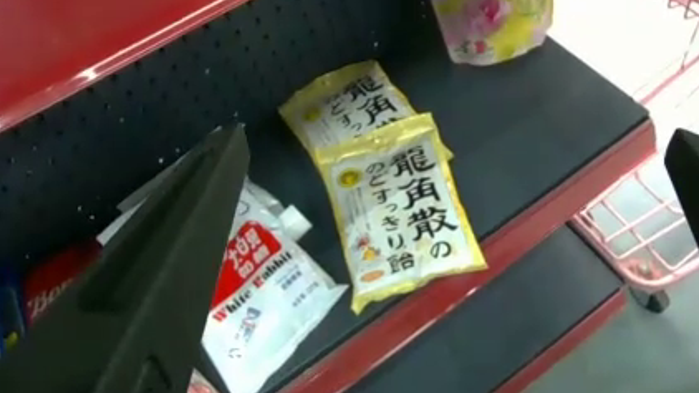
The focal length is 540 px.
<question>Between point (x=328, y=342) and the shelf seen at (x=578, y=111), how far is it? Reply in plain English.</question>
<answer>~14.3 inches</answer>
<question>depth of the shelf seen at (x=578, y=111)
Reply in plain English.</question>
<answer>I'd estimate 23.0 inches.</answer>
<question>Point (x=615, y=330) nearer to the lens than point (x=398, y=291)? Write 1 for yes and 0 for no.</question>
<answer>0</answer>
